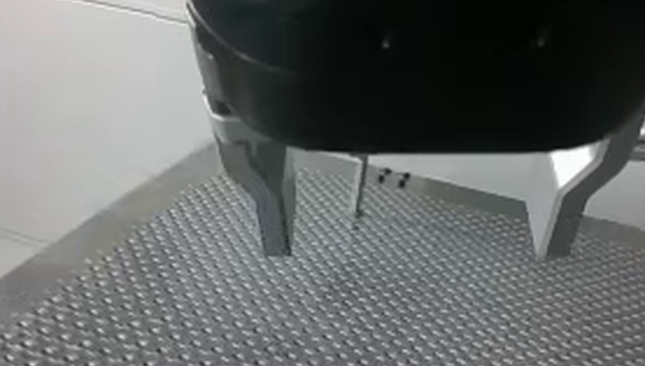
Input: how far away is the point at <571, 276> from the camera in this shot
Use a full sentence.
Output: The point at <571, 276> lies at roughly 78.6 centimetres from the camera.
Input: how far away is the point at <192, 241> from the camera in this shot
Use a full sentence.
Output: The point at <192, 241> lies at roughly 76.3 centimetres from the camera.
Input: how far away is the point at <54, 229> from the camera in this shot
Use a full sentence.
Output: The point at <54, 229> lies at roughly 187.5 centimetres from the camera.
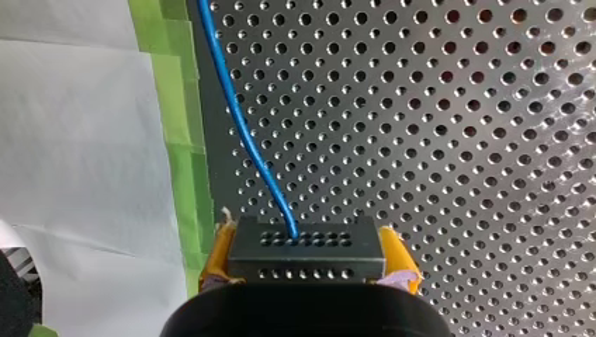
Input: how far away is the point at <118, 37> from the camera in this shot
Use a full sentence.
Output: The point at <118, 37> lies at roughly 35.5 centimetres from the camera.
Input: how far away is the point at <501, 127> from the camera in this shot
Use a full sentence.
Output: The point at <501, 127> lies at roughly 30.6 centimetres from the camera.
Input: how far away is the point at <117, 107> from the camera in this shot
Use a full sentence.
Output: The point at <117, 107> lies at roughly 39.3 centimetres from the camera.
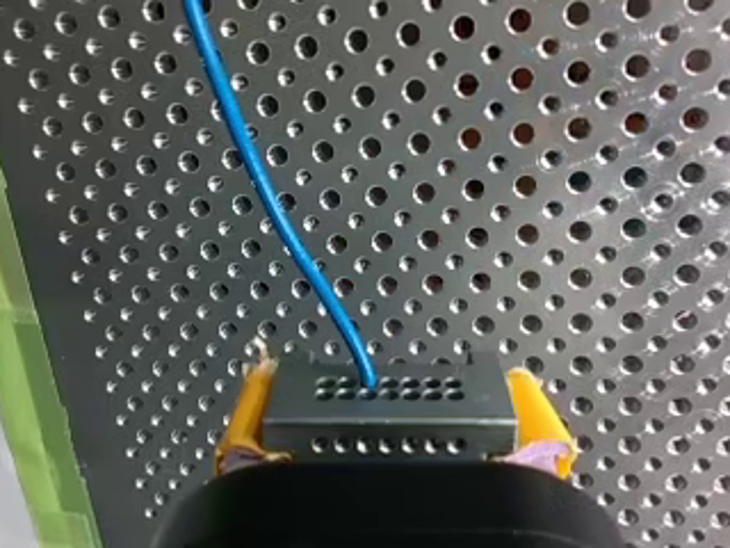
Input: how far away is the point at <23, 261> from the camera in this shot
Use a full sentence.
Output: The point at <23, 261> lies at roughly 33.7 centimetres from the camera.
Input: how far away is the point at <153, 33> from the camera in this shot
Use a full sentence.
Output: The point at <153, 33> lies at roughly 28.1 centimetres from the camera.
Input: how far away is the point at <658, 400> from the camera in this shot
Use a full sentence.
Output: The point at <658, 400> lies at roughly 29.2 centimetres from the camera.
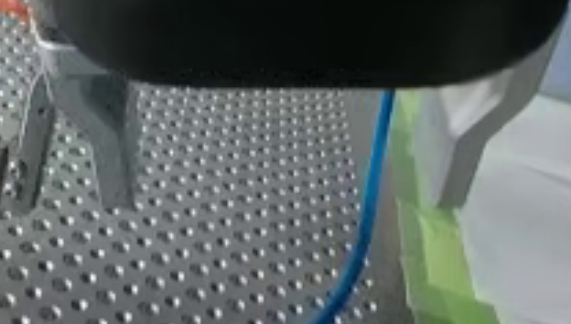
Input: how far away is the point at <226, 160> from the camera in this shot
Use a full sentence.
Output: The point at <226, 160> lies at roughly 51.6 centimetres from the camera.
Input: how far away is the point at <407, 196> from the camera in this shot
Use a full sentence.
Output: The point at <407, 196> lies at roughly 55.4 centimetres from the camera.
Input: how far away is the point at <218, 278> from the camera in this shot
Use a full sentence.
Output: The point at <218, 278> lies at roughly 40.6 centimetres from the camera.
